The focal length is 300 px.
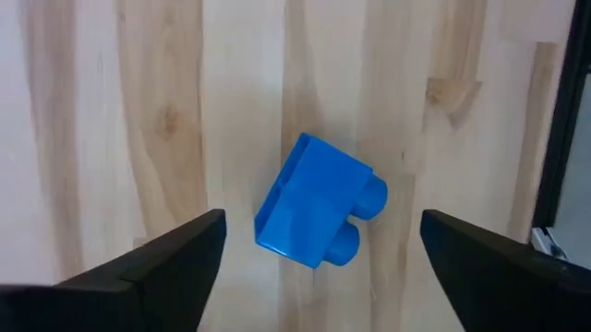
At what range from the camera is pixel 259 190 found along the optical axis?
0.182 m

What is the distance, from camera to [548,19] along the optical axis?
18.8 centimetres

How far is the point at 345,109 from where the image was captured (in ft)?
0.590

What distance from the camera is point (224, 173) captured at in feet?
0.578

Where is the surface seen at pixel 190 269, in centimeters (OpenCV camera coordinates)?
(-2.9, 2.7, 8.0)

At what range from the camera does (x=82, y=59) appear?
0.500ft

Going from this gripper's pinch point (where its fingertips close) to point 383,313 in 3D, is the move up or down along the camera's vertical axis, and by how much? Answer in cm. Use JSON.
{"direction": "down", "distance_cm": 8.6}

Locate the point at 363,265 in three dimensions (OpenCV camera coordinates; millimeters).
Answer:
(45, 66, 204)

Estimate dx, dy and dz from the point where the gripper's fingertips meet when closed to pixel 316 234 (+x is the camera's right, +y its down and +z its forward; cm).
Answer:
(-0.1, 1.5, 4.5)

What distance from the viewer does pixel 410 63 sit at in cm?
18.0

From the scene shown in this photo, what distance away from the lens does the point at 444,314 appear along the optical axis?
22.4cm

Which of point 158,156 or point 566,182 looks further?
point 566,182

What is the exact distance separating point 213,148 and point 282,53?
0.066 metres

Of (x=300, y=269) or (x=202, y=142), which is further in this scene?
(x=300, y=269)

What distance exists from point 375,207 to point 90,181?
16.0 cm

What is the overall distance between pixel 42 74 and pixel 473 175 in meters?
0.261

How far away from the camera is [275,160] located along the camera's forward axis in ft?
0.588

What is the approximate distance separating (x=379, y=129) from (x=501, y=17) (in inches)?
4.05

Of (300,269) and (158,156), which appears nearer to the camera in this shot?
(158,156)

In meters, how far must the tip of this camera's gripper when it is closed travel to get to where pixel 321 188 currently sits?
0.042

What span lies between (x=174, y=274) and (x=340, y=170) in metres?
0.097

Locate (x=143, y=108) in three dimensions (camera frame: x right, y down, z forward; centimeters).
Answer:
(-8.4, -3.3, 16.2)

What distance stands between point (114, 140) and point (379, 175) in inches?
6.18

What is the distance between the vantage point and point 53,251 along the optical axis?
0.169m

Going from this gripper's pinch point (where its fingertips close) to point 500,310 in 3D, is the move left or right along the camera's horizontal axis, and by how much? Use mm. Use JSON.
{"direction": "right", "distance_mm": 38}
